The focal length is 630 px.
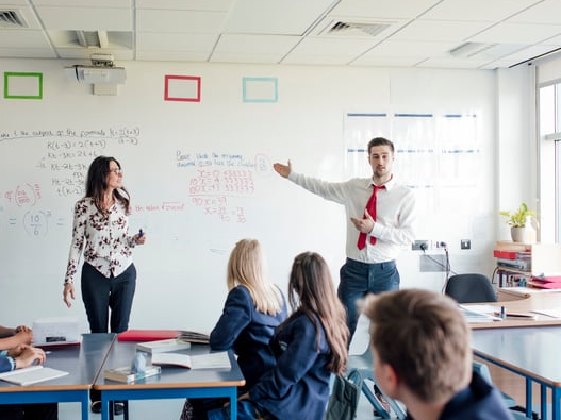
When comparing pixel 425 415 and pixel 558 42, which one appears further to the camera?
pixel 558 42

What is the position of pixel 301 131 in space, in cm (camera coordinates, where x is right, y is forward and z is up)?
(19, 572, 72)

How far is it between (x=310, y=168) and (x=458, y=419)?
470 centimetres

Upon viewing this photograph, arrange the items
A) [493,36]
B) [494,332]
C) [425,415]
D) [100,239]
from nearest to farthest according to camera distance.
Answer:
[425,415], [494,332], [100,239], [493,36]

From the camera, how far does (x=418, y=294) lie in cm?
121

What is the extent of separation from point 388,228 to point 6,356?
2386mm

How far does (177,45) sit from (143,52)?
0.40 m

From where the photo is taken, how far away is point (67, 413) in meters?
3.97

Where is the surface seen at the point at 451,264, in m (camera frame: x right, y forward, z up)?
(1.63, 6.04, -0.52)

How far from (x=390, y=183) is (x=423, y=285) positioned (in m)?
2.09

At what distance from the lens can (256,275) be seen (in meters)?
2.77

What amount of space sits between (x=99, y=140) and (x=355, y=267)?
2.60 metres

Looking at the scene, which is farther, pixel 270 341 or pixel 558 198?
pixel 558 198

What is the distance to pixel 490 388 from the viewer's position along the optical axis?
3.83ft

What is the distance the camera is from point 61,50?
5.06 metres

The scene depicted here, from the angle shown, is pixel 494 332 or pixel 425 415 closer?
pixel 425 415

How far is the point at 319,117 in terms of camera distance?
5.75 metres

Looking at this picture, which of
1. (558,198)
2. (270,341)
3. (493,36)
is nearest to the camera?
(270,341)

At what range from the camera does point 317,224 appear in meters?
5.76

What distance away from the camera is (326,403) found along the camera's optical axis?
253cm

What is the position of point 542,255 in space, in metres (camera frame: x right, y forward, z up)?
(2.29, 5.57, -0.40)

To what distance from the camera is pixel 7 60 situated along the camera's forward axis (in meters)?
5.26

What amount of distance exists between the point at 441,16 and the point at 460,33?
1.65 ft
